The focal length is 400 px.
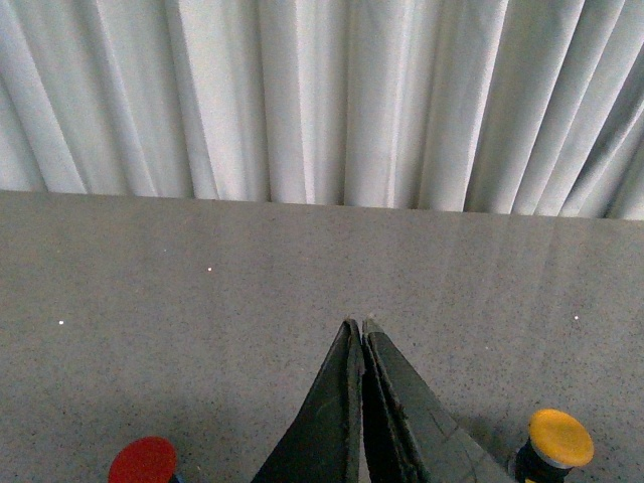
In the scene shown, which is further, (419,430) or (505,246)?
(505,246)

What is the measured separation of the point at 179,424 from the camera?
344mm

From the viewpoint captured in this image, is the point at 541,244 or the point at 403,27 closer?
the point at 403,27

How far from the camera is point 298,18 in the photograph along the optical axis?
0.535 metres

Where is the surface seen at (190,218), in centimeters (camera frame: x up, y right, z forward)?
(4.8, -22.1, 67.7)

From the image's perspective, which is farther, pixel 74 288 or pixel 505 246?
pixel 505 246

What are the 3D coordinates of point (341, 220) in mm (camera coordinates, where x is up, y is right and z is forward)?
(44, 33, 675)

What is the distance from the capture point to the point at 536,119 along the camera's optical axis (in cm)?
58.9

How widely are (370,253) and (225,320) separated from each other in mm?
235

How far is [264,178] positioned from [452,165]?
1.060ft

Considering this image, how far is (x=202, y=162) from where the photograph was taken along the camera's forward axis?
0.676 meters

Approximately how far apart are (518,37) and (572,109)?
0.130 meters

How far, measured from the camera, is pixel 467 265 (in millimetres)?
564

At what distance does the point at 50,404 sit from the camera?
36.1cm

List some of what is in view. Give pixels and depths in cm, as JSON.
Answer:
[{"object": "red button cap", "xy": [144, 462], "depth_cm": 23.8}]

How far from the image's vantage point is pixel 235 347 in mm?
423

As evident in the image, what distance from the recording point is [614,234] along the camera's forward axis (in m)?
0.650

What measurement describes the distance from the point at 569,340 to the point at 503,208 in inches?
12.34
